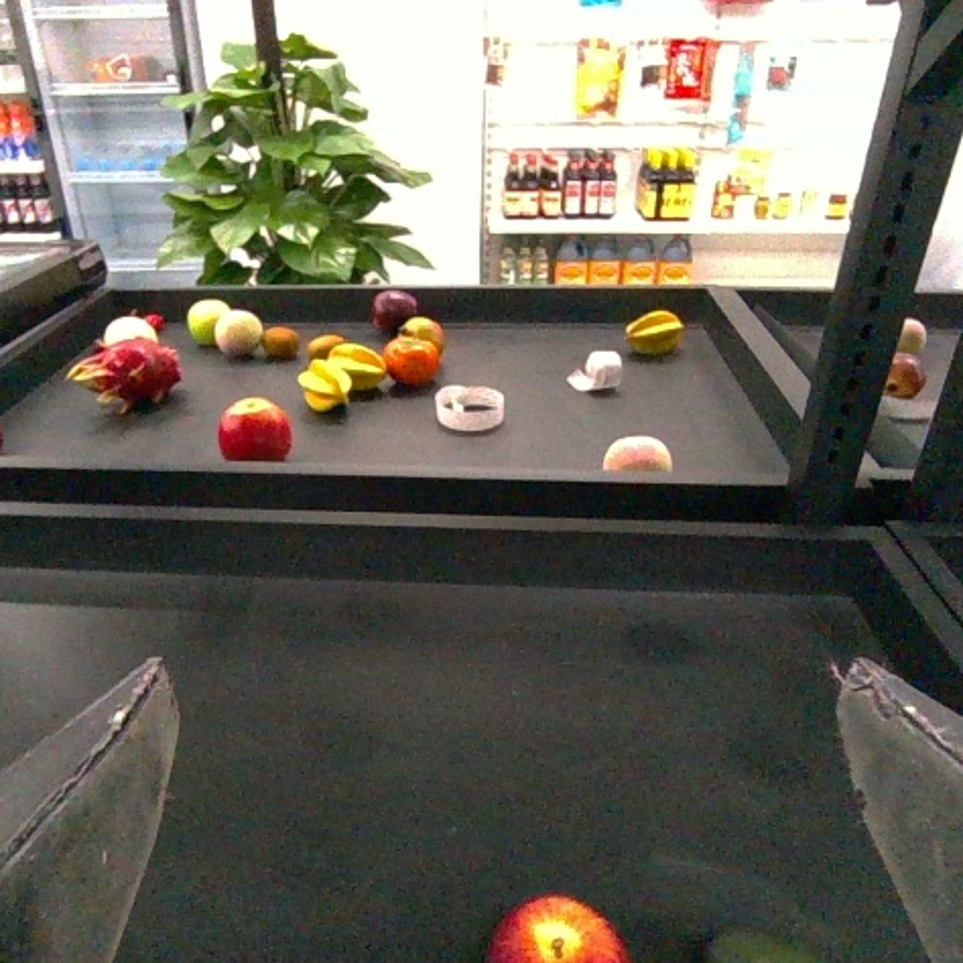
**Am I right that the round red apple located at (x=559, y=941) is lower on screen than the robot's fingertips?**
Yes.

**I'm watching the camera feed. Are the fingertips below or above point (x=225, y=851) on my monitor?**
The fingertips appear above point (x=225, y=851) in the camera image.

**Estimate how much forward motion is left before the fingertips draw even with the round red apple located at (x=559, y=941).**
7.1 inches ahead.

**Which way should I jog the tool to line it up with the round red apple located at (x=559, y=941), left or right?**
My answer: right.

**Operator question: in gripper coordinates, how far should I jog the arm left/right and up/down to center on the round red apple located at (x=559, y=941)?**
You'd move 2.6 inches right and 14.1 inches down.

